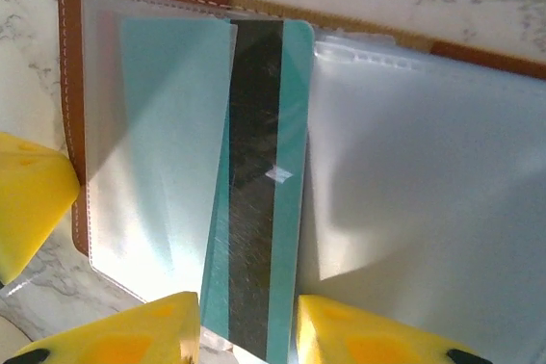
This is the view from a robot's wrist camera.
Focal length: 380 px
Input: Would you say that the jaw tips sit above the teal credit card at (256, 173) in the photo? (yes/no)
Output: No.
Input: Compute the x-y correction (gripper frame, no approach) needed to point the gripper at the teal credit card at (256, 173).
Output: 0.002 m to the right, then 0.034 m up.
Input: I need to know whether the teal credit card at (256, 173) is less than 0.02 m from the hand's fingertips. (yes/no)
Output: No.
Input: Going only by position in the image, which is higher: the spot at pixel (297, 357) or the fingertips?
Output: The fingertips.
